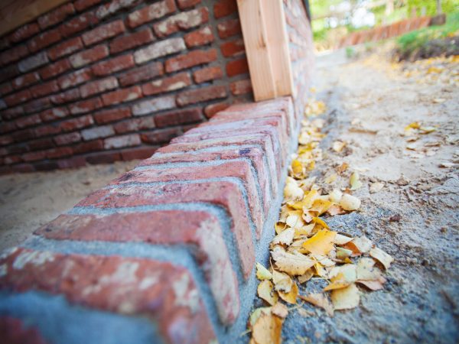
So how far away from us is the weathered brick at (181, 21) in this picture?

Approximately 85.4 cm

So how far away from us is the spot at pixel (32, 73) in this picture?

Approximately 113.1 cm

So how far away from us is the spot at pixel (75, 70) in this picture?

Approximately 104.9 cm

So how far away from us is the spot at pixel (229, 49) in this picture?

Approximately 84.7 cm

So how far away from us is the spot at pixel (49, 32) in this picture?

Approximately 101.6 cm

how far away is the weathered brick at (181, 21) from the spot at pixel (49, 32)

Approximately 54.9 cm

